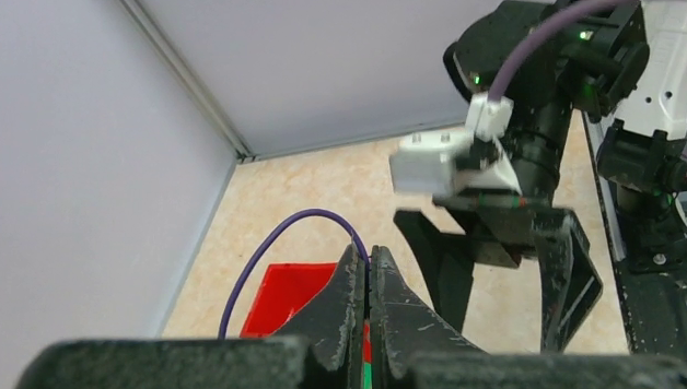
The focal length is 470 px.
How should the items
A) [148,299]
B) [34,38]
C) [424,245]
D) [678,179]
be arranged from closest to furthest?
1. [424,245]
2. [678,179]
3. [34,38]
4. [148,299]

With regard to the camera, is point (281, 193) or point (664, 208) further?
point (281, 193)

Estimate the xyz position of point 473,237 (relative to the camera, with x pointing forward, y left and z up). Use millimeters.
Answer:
(343, -96, -32)

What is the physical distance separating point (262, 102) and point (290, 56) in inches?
5.54

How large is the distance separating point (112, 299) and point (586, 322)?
27.78 inches

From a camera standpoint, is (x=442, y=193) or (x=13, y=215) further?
(x=13, y=215)

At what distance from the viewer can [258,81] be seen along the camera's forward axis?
0.967m

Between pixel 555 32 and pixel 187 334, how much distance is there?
0.718m

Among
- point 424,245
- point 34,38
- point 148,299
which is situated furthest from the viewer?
point 148,299

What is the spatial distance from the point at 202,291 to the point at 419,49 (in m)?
0.577

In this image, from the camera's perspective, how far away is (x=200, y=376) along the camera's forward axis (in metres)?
0.041

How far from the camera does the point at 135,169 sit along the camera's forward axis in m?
0.852

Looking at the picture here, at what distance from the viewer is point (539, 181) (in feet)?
1.032

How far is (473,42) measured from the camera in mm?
306

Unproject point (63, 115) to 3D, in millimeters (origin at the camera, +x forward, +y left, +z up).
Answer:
(746, 429, 122)

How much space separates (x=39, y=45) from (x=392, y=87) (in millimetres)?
580

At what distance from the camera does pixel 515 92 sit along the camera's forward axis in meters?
0.299

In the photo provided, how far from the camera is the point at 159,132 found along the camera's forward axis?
91.7cm

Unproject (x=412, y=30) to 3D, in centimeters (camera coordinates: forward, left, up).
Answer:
(81.6, -12.1, 28.6)

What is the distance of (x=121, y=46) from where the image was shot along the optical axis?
2.820 feet

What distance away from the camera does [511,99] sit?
30.3cm

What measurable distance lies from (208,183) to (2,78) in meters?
0.418

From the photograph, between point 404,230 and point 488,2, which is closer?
point 404,230
